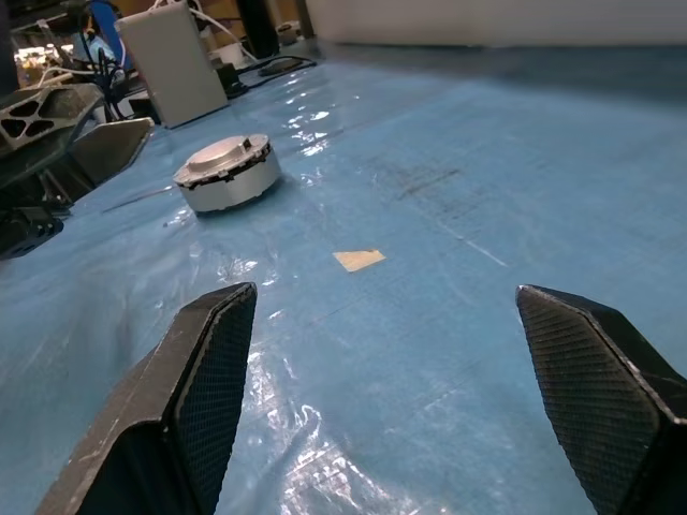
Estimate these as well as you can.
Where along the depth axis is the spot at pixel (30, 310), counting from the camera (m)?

approx. 0.336 m

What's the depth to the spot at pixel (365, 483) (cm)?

approx. 15.0 cm

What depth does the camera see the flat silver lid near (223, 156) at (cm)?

approx. 34.7 cm

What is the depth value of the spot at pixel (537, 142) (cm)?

approx. 33.0 cm

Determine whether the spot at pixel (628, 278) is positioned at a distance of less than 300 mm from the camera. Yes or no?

yes

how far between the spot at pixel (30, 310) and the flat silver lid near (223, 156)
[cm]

approx. 19.8 cm

